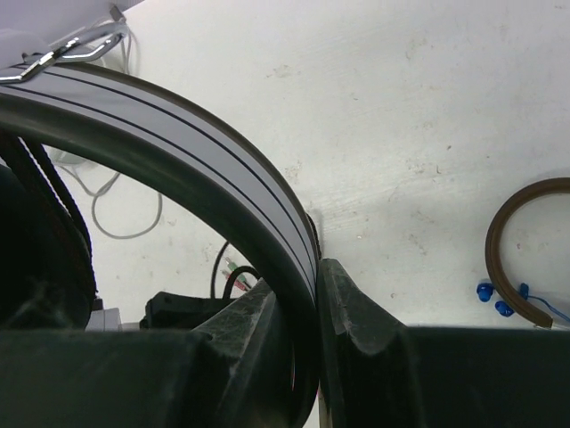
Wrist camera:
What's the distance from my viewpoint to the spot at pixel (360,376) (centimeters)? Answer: Maybe 4.7 centimeters.
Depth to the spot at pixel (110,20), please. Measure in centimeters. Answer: That's 71.6 centimeters.
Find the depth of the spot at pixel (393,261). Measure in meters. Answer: Roughly 0.458 meters from the viewpoint.
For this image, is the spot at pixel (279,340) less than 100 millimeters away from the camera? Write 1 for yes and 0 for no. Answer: 1
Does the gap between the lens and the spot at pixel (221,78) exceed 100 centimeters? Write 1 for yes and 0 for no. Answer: 0
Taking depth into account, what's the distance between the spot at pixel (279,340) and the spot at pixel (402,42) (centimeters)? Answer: roughly 46.5 centimeters
